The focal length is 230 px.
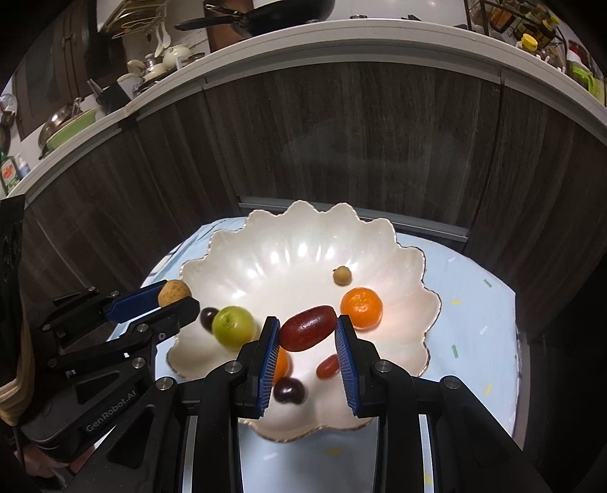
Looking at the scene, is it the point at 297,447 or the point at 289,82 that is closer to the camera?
the point at 297,447

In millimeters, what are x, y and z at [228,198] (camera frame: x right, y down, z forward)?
(-222, -179, 624)

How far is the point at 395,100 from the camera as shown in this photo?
0.983ft

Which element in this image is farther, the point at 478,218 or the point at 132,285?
the point at 132,285

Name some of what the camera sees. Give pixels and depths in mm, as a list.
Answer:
- long dark red fruit [308,328]: 111 mm
- orange [361,307]: 232 mm
- green fruit [233,327]: 224 mm
- little tan fruit [342,275]: 284 mm
- small red fruit [328,367]: 211 mm

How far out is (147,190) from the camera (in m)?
0.673

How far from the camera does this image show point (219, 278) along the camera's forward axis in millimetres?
294

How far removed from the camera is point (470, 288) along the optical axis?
0.257 m

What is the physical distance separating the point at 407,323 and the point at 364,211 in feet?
1.072

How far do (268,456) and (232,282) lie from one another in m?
0.220

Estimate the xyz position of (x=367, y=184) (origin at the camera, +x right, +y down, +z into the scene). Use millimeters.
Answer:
(123, -154, 445)

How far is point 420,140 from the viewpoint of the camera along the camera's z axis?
33.3 centimetres

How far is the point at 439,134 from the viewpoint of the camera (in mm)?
308

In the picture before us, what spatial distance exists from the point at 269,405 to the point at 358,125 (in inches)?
17.13

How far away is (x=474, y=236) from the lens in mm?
409

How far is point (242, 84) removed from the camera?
0.363m

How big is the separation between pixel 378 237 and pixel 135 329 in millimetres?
263

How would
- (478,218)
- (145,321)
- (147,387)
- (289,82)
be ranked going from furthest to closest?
(478,218) → (289,82) → (145,321) → (147,387)
